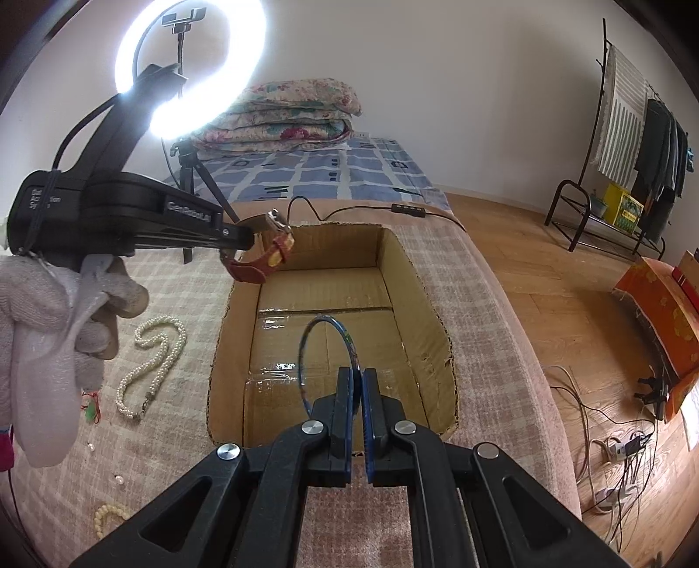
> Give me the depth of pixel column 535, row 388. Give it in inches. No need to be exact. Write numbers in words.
Nine inches.
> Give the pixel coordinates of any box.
column 437, row 349
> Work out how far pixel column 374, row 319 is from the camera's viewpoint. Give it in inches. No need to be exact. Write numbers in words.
Twelve inches.
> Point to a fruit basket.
No fruit basket visible.
